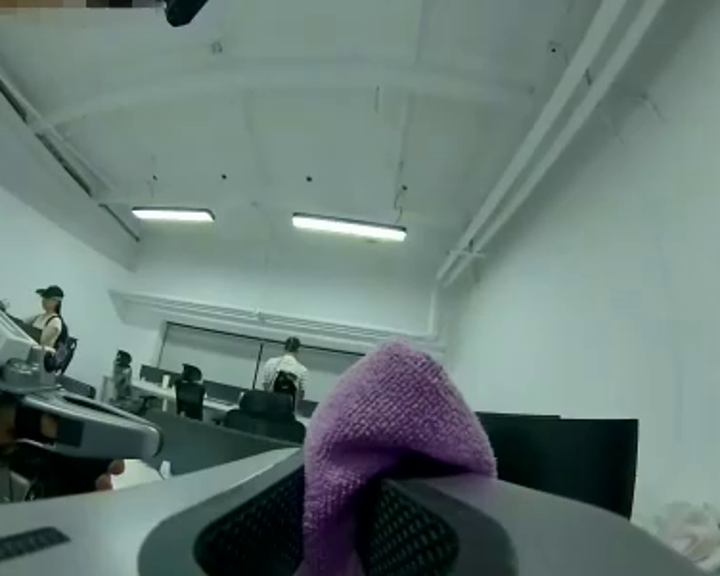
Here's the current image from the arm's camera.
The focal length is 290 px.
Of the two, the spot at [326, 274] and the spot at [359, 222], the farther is the spot at [326, 274].
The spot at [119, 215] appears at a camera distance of 3.96 m.
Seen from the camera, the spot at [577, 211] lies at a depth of 1.83 m.
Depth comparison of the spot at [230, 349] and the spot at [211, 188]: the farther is the spot at [230, 349].
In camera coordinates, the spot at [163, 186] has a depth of 3.51 m.
